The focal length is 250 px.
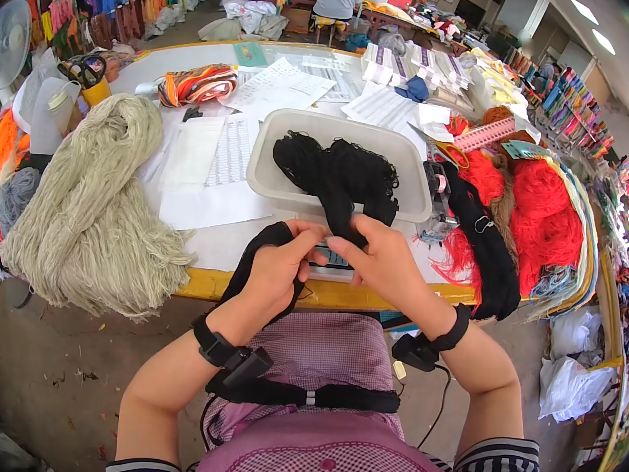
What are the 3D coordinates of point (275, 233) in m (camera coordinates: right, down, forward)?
(-0.049, -0.003, 0.314)

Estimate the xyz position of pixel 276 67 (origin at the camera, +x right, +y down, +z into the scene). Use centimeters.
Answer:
(-11.4, -51.5, 63.9)

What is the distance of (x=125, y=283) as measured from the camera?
1.009 ft

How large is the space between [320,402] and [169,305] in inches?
28.96

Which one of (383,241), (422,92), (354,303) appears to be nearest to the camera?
(383,241)

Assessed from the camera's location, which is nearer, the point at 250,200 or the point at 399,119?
the point at 250,200

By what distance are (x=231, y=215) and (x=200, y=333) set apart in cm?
21.4

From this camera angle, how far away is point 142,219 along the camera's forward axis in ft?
1.152

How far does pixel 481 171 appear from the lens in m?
0.530

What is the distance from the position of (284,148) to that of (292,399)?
450mm

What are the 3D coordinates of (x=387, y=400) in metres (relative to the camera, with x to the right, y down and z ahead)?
(0.155, 0.342, 0.429)

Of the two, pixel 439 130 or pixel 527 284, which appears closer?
pixel 527 284

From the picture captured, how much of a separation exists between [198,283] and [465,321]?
37.2cm

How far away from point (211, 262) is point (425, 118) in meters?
0.653

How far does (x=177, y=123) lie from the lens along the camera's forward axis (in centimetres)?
48.8

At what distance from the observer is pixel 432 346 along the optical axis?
264 millimetres

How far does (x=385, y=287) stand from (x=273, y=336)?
1.204 ft

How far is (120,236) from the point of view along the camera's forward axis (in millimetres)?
333

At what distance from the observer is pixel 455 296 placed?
42.0cm

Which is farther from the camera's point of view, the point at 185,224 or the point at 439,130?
the point at 439,130

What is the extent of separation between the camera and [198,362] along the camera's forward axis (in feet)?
0.792

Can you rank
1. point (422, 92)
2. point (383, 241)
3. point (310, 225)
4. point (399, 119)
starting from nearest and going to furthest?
point (383, 241), point (310, 225), point (399, 119), point (422, 92)

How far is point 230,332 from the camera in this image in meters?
0.257
